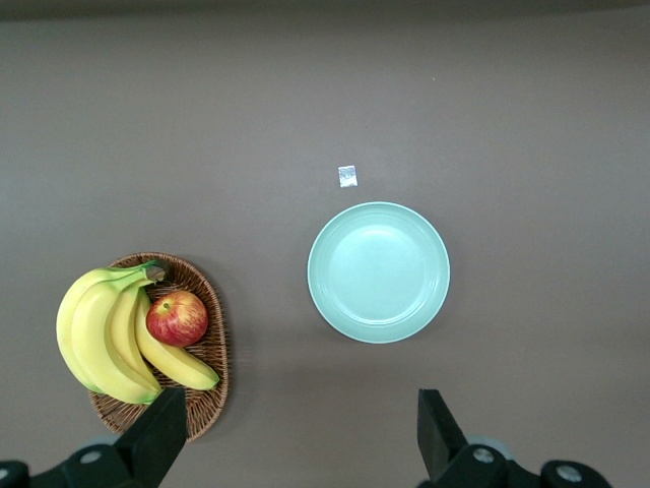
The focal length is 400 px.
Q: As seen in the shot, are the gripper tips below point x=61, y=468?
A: No.
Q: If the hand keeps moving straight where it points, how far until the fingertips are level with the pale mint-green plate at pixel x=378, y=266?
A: 40.3 cm.
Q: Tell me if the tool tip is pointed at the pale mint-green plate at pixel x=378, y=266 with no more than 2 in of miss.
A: No.
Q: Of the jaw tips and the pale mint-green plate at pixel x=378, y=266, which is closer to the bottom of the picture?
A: The jaw tips.
